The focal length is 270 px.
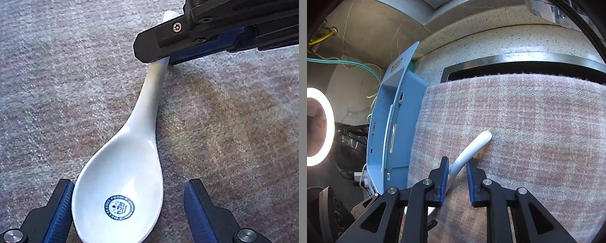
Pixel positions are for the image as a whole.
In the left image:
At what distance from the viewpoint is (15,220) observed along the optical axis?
119mm

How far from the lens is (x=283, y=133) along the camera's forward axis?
0.537 feet

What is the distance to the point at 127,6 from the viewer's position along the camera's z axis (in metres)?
0.19

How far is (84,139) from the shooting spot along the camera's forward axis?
5.67 inches

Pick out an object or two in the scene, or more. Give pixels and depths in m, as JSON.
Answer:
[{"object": "plaid cloth", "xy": [265, 131], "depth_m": 0.162}]

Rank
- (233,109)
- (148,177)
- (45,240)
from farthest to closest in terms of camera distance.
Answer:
(233,109) > (148,177) > (45,240)

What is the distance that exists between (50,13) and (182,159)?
142mm

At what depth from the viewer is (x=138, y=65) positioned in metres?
0.17

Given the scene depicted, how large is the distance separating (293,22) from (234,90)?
0.224 ft

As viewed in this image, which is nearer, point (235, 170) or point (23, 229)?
point (23, 229)

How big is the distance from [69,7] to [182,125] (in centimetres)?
12.3

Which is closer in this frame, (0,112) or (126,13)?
(0,112)

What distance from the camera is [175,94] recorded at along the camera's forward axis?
0.537 feet

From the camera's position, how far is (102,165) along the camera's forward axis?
122mm

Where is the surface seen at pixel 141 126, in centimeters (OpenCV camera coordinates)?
(-0.4, 0.3, 13.8)

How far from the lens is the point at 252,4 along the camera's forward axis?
0.08 m

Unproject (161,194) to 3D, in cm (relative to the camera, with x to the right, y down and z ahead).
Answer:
(0.5, 3.3, 11.7)

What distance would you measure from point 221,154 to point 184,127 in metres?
0.03
